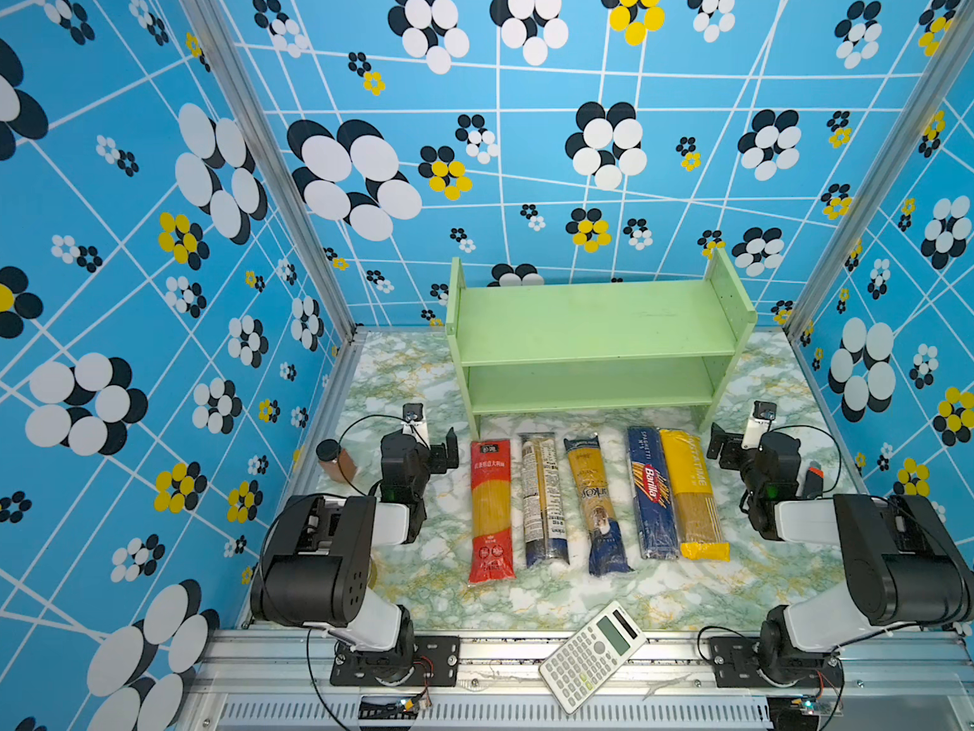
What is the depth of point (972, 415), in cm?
75.0
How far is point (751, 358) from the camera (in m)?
1.163
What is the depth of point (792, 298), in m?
1.186
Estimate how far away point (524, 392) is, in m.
0.921
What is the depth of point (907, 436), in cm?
87.8
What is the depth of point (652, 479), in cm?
91.2
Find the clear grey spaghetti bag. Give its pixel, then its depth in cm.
(545, 525), 86.4 cm
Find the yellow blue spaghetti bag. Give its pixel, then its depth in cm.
(606, 552), 82.6 cm
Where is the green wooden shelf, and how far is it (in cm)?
(517, 348), 80.1 cm
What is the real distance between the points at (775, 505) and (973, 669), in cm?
44.4
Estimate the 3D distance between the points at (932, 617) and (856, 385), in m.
0.689
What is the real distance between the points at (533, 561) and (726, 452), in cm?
40.7
